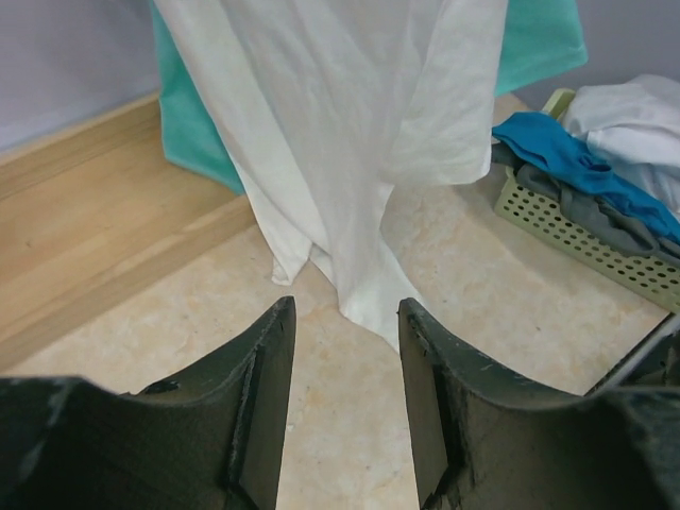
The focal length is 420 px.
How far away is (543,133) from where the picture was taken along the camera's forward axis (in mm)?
515

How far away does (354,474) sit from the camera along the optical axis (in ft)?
1.384

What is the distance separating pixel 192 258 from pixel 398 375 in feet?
0.946

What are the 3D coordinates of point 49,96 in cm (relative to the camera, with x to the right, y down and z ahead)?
(-43.9, -23.7, 60.8)

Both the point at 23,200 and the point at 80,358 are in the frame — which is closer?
the point at 80,358

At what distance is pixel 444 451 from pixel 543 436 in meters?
0.042

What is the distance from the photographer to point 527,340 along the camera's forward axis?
503 millimetres

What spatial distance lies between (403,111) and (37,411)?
10.62 inches

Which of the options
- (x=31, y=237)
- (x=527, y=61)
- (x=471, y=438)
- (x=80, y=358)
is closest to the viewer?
(x=471, y=438)

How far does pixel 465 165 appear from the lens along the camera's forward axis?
306mm

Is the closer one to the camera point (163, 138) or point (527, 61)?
point (527, 61)

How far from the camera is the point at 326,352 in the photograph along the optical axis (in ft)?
1.572

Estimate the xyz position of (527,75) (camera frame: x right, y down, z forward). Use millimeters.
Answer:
(143, -141, 324)

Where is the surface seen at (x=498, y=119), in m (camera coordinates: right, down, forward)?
(0.254, -0.225, 0.683)

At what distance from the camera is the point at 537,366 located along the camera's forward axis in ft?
1.603

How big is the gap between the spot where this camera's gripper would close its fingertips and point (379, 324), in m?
0.358

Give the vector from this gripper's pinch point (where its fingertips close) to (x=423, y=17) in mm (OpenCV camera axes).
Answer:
(43, -152, 81)

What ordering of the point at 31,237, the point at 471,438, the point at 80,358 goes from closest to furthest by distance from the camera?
the point at 471,438 < the point at 80,358 < the point at 31,237

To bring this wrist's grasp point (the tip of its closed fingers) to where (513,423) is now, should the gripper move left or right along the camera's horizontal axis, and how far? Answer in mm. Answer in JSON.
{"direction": "right", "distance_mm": 19}

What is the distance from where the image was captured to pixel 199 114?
0.581m

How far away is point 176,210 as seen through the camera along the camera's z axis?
550 mm

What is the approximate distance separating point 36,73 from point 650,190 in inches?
34.04

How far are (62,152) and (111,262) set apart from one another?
177mm

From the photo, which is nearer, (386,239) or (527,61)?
(527,61)

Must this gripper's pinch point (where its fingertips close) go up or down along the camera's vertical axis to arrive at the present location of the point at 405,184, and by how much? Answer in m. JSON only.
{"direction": "up", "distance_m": 0.076}

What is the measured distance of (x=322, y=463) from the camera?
16.72 inches

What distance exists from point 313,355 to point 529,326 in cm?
26.8
